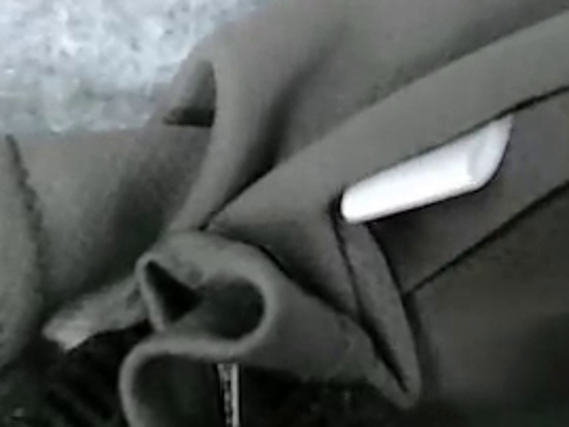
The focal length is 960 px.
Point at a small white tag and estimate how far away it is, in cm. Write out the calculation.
Pixel: (426, 180)
Opposite edges: (343, 219), (507, 145)
Span in pixels = √((507 - 343)² + (219 - 145)²) = 180 px
Actual span ≈ 2.2 cm
Distance = focal length · actual span / span in pixels = 960 · 2.2 / 180 = 11.7 cm
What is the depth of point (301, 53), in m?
0.117
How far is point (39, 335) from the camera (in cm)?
12.4
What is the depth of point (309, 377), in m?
0.116
